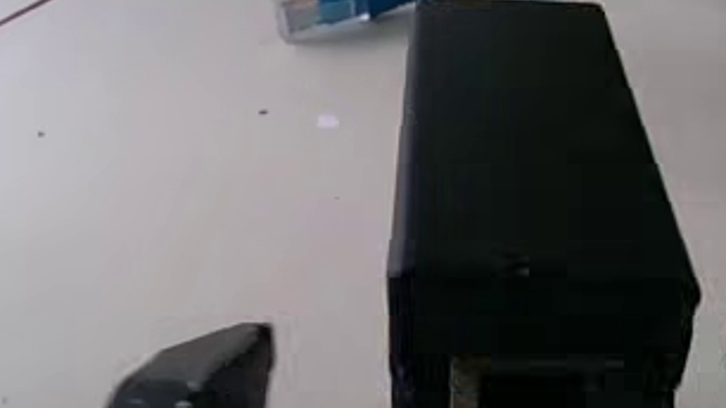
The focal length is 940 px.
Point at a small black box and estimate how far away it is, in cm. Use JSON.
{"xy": [527, 338], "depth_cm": 7.6}
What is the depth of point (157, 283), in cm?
15.3
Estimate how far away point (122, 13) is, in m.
0.248
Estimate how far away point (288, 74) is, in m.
0.213
